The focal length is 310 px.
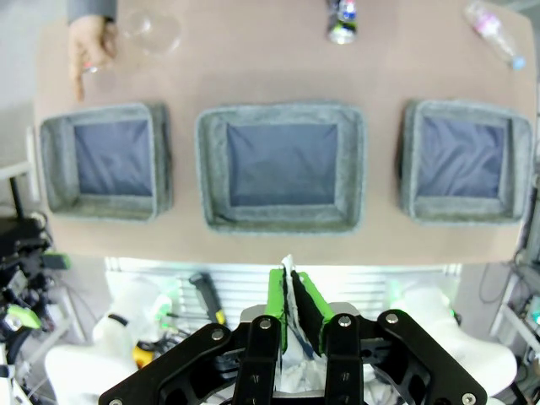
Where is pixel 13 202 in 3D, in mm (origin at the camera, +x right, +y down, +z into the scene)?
(-1711, -52, 1589)

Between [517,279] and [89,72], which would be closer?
[89,72]

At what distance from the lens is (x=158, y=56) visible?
1.762ft

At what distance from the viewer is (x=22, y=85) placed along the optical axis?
1.465 m

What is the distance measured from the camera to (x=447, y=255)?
61.3 centimetres

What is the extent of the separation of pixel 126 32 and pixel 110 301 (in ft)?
5.877

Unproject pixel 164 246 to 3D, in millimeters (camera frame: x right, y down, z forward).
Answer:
(-228, 80, 662)

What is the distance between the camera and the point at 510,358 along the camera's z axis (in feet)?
1.450

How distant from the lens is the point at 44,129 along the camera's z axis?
0.523m

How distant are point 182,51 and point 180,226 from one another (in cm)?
36.1

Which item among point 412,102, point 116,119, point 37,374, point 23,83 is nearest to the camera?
point 412,102

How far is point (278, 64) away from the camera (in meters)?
0.528

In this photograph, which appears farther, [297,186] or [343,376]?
[297,186]

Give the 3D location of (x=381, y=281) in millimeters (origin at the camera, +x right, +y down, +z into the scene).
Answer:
(316, 196, 805)

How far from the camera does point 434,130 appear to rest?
1.734 ft

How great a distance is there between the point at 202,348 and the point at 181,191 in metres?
0.552

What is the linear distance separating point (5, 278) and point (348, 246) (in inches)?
23.54

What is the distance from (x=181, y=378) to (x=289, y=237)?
549 mm

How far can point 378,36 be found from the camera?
1.615 feet

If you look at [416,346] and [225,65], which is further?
[225,65]

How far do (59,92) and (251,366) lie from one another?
75.5cm

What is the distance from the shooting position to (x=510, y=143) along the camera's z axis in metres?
0.493

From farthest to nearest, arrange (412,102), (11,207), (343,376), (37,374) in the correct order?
1. (37,374)
2. (11,207)
3. (412,102)
4. (343,376)
